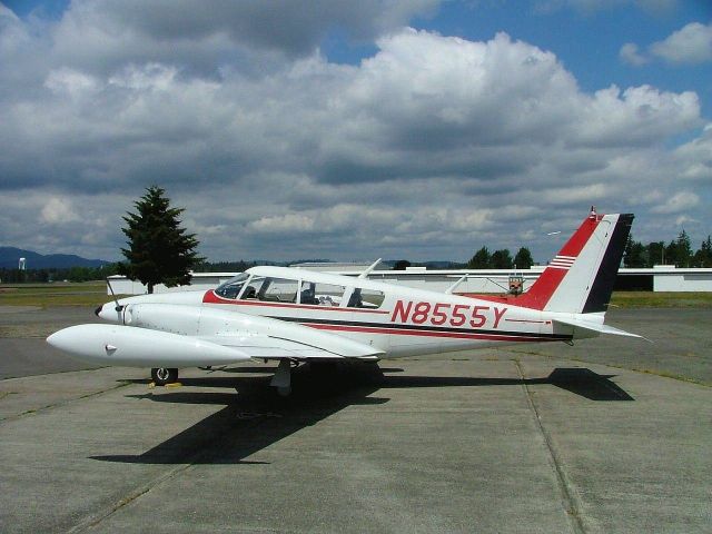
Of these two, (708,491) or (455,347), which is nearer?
(708,491)

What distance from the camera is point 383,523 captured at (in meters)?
5.39

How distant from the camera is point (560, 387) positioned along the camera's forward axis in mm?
11758

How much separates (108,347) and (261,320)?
2.89m

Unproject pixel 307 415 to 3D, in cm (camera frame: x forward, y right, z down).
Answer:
(977, -78, 240)

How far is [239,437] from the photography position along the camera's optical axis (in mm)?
8461

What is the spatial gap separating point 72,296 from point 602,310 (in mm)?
65959

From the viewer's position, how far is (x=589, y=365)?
14602 mm

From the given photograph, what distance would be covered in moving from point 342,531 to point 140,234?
1608 inches

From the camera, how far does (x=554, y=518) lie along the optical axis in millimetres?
5453

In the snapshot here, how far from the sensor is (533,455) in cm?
738

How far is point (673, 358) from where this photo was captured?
15.5 meters

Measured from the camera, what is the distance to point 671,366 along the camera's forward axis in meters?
14.2

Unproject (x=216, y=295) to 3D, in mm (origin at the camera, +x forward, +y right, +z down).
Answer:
(11883, -2740, 557)

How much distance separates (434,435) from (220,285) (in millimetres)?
5679

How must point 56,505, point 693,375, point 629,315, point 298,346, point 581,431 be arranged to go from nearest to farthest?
point 56,505, point 581,431, point 298,346, point 693,375, point 629,315

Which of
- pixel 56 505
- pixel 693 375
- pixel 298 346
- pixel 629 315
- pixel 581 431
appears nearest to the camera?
pixel 56 505

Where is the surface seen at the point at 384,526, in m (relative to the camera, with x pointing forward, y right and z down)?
(5.32, 0.25, 2.28)

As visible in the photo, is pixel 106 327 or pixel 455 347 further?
pixel 455 347

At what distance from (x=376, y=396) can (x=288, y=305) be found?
7.82ft

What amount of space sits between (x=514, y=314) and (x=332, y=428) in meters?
4.58

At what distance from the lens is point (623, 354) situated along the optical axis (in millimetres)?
16484
